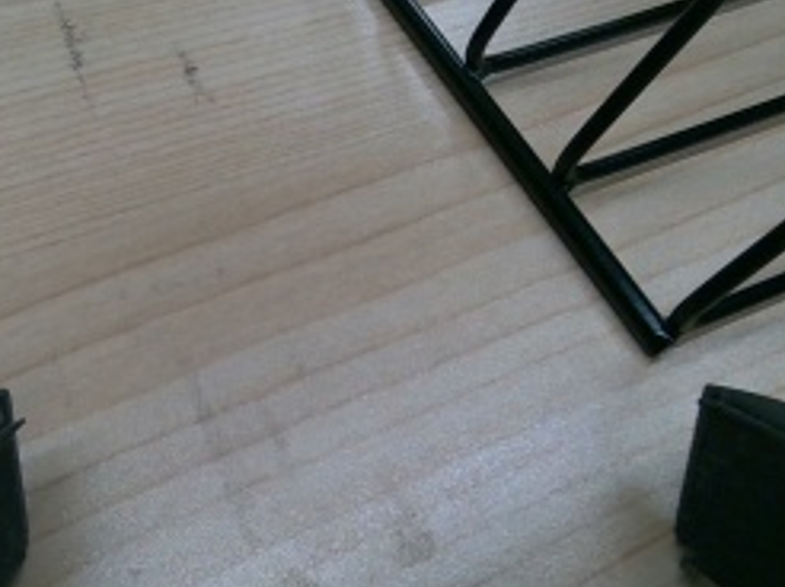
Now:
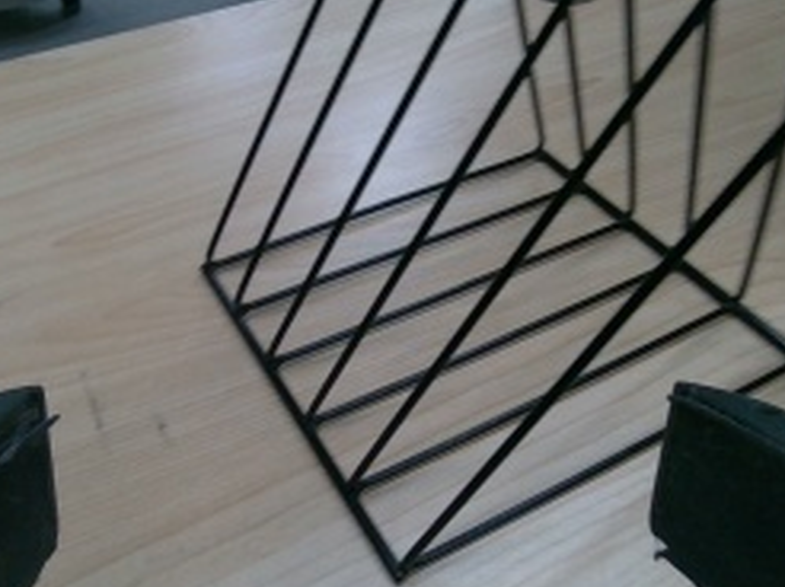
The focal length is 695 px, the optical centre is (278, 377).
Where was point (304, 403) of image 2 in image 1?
[457, 45]
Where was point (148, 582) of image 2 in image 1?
[154, 325]
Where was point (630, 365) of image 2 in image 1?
out of view
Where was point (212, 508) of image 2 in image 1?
[282, 205]
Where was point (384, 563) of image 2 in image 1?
[627, 318]
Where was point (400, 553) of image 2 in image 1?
[661, 304]
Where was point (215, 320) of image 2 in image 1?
out of view
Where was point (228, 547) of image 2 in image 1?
[312, 272]
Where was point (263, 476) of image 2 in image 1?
[380, 158]
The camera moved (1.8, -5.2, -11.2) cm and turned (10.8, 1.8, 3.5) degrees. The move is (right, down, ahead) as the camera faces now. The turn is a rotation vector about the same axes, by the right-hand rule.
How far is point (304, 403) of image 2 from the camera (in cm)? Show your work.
Match in image 1: (457, 45)
Lens distortion: small
Corrected for the turn = (457, 45) rotated by (-10.8, -1.8, -3.5) degrees = (407, 187)
Shift in y = 187 - 403 = -216 px
Pixels from centre = 187 - 377 = -190 px
Depth = (focal length · move down - pixels from centre · move ahead) / shift = (695 · (-5.2) - (-190) · (-11.2)) / (-216) = (-3614 - 2128) / (-216) = -5742 / (-216) = 26.6 cm
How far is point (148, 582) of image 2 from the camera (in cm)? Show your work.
Match in image 1: (154, 325)
Lens distortion: small
Corrected for the turn = (154, 325) rotated by (-10.8, -1.8, -3.5) degrees = (132, 465)
Shift in y = 465 - 582 = -117 px
Pixels from centre = 465 - 377 = 88 px
Depth = (focal length · move down - pixels from centre · move ahead) / shift = (695 · (-5.2) - 88 · (-11.2)) / (-117) = (-3614 - (-985.6)) / (-117) = -2628.4 / (-117) = 22.5 cm
